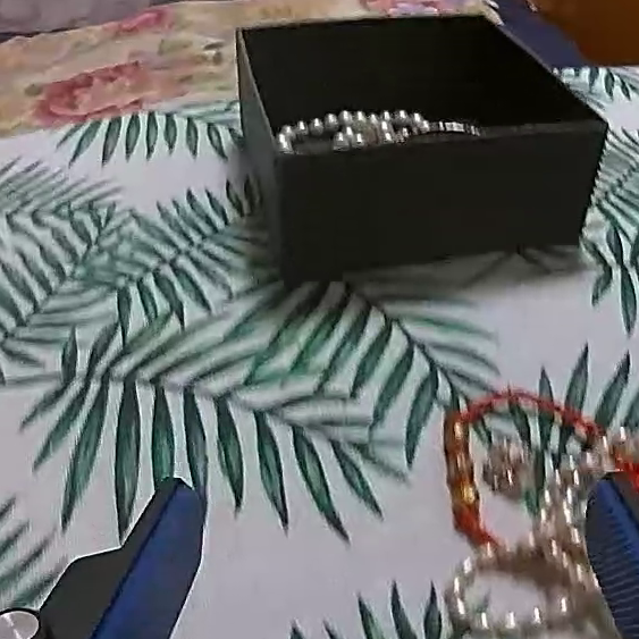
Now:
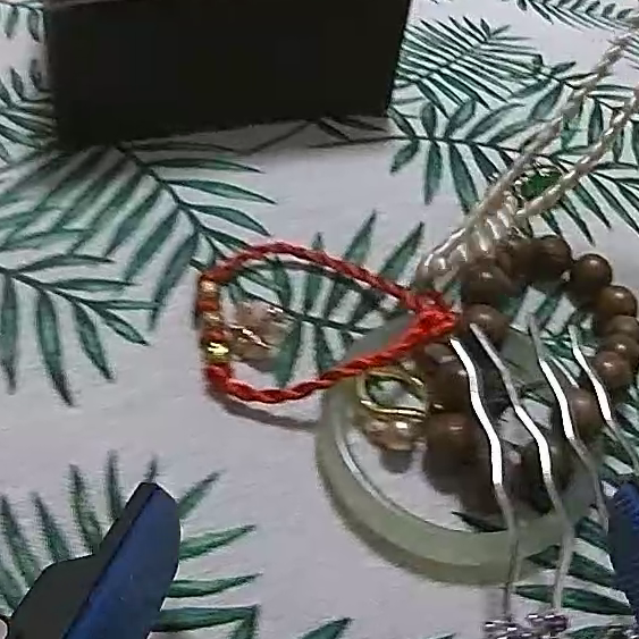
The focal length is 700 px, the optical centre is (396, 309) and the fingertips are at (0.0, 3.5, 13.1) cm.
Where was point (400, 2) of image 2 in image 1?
[598, 143]
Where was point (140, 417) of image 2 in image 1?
[412, 550]
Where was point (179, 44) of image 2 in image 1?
[405, 190]
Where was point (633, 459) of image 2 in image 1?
out of view
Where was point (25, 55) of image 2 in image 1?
[217, 176]
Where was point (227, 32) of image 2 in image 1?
[448, 178]
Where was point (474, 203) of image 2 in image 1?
out of view
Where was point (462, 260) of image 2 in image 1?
out of view
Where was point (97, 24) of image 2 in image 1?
[323, 171]
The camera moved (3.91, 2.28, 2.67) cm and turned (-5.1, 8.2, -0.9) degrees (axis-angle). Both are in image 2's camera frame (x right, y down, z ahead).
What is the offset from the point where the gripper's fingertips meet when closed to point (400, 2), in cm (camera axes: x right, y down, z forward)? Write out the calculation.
In image 1: (598, 143)
Lens distortion: too large to triangulate
Estimated depth: about 22.9 cm
Right of the camera: about 0.1 cm
Down from the camera: about -10.8 cm
From the fingertips = (right, down, depth) - fingertips = (0.1, -10.8, 22.9) - (0.0, 3.5, 13.1) = (0.1, -14.3, 9.8) cm
Is that point where the fingertips would close? no
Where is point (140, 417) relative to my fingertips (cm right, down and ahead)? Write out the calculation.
In image 1: (412, 550)
Lens distortion: too large to triangulate
Estimated depth: about 16.0 cm
Right of the camera: about -6.2 cm
Down from the camera: about 2.6 cm
From the fingertips = (right, down, depth) - fingertips = (-6.2, 2.6, 16.0) - (0.0, 3.5, 13.1) = (-6.2, -0.9, 2.9) cm
Is that point where the fingertips would close? no
